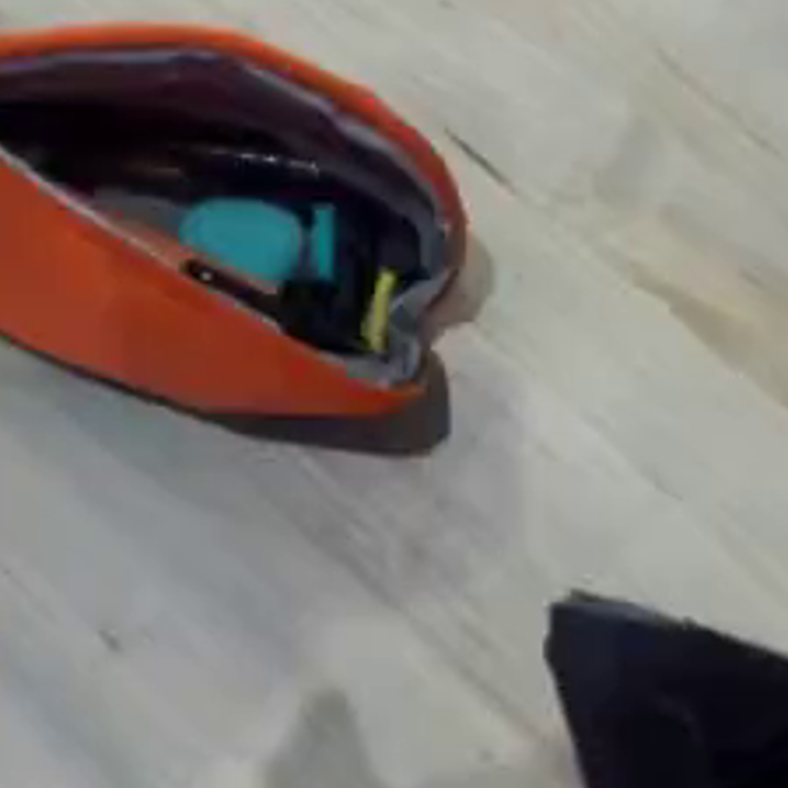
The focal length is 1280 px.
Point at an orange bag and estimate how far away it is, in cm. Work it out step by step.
Pixel: (43, 257)
Edges: (80, 368), (201, 28)
Span in pixels = sqrt((201 - 80)**2 + (368 - 28)**2) = 361 px
Real span ~ 10.9 cm
Depth = focal length * real span / span in pixels = 1280 * 10.9 / 361 = 38.6 cm
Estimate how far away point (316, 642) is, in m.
0.437
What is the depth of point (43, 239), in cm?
37.9
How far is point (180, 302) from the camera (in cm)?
36.9
